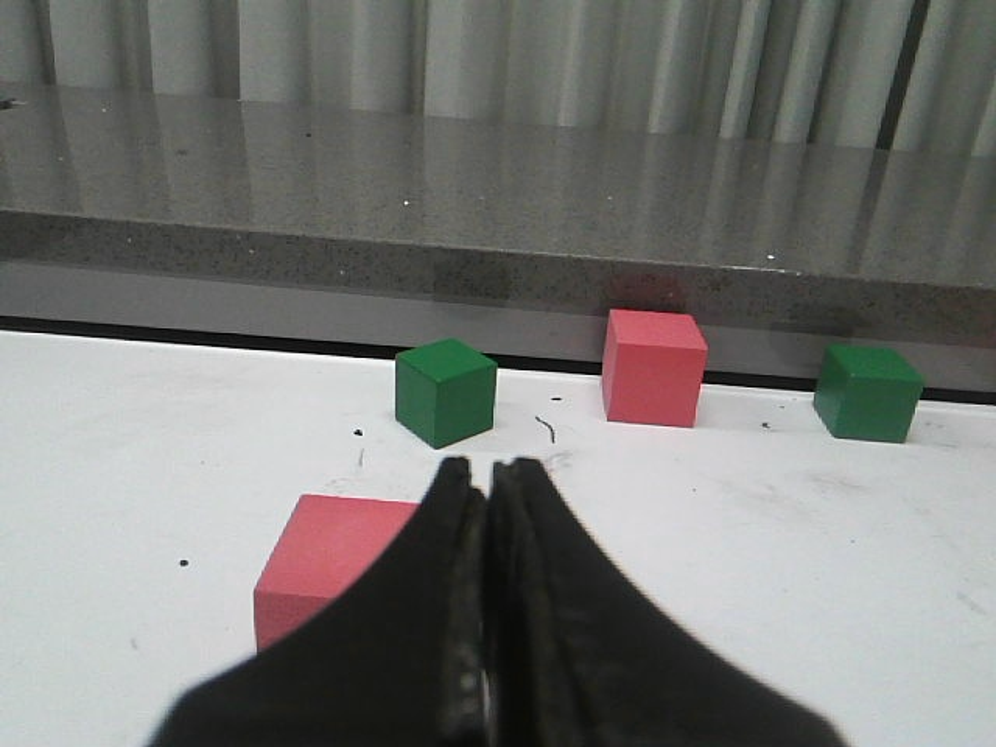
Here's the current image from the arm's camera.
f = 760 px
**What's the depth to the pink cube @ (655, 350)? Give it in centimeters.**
49.9

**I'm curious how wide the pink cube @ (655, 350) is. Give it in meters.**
0.068

